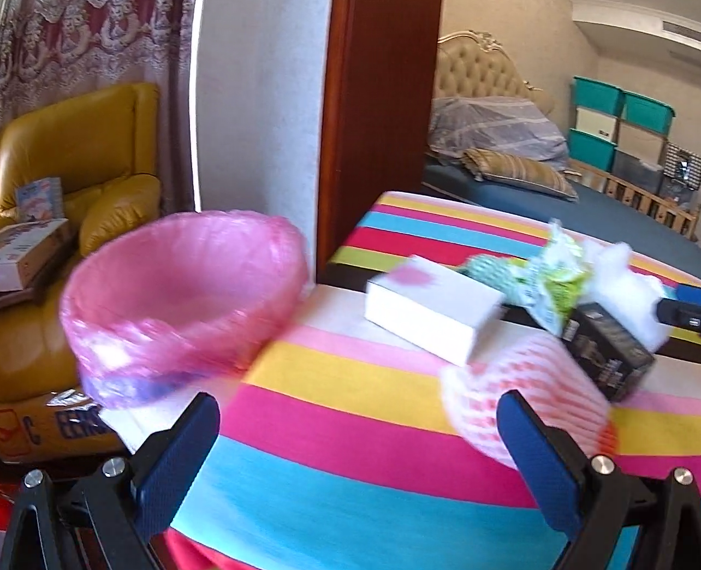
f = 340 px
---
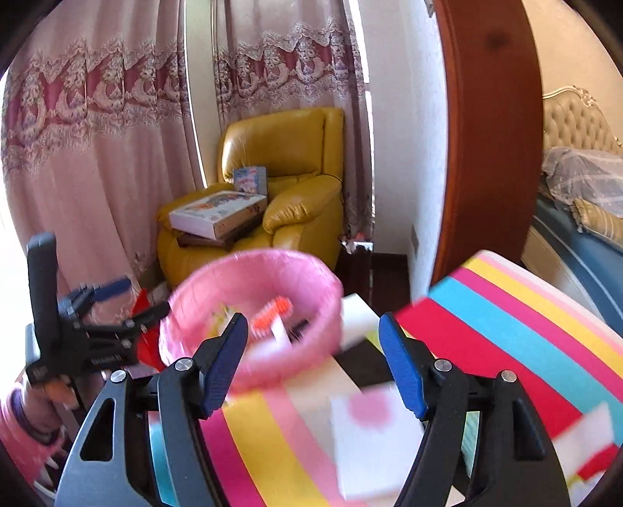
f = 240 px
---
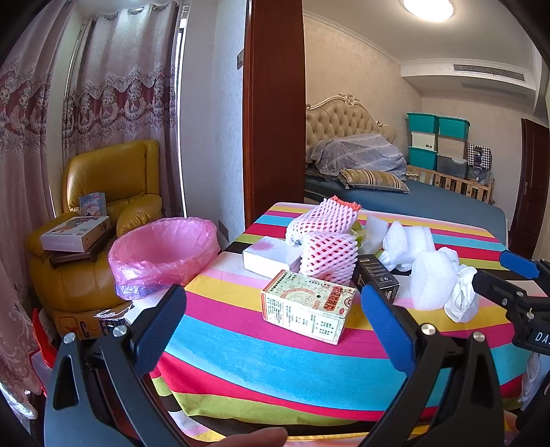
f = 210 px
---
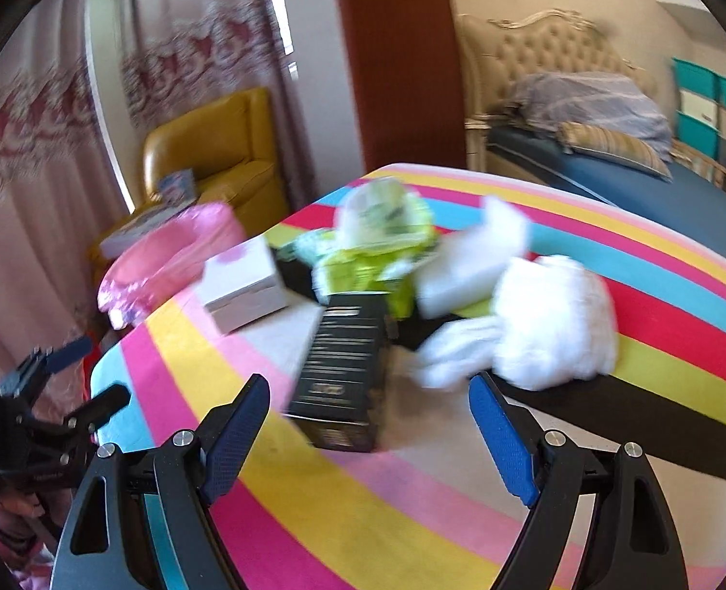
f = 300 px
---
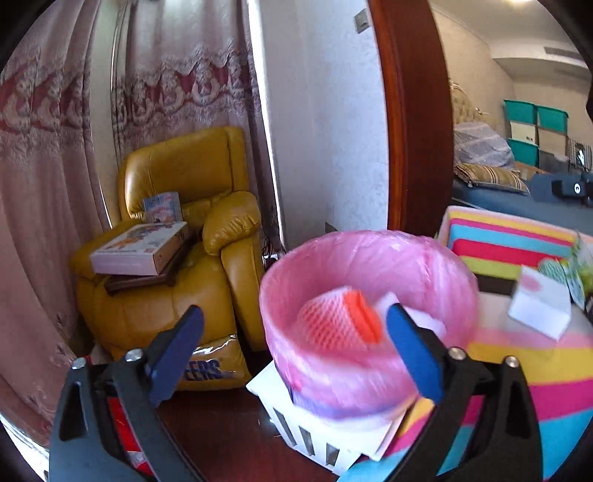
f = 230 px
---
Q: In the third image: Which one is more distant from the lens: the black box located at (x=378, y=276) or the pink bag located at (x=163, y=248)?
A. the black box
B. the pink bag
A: B. the pink bag
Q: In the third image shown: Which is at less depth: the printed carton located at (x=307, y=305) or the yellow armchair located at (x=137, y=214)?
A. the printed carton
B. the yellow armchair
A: A. the printed carton
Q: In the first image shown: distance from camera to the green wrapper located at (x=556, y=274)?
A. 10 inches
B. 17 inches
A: A. 10 inches
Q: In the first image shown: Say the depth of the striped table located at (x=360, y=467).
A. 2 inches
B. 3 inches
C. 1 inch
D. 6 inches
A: D. 6 inches
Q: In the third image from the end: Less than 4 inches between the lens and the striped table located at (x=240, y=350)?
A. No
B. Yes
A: A. No
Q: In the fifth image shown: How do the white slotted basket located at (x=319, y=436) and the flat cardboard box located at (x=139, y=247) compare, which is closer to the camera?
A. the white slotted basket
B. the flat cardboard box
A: A. the white slotted basket
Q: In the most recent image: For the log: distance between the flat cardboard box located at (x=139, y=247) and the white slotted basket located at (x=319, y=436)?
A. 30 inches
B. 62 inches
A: A. 30 inches
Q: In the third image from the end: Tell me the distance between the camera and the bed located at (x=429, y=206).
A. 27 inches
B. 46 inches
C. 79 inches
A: B. 46 inches
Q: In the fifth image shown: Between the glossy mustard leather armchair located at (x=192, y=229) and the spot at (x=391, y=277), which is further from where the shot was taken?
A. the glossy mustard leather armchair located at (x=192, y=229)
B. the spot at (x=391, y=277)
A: A. the glossy mustard leather armchair located at (x=192, y=229)
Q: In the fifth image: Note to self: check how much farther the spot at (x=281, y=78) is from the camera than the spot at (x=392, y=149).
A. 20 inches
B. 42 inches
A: A. 20 inches
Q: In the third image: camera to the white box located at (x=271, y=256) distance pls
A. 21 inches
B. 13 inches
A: B. 13 inches
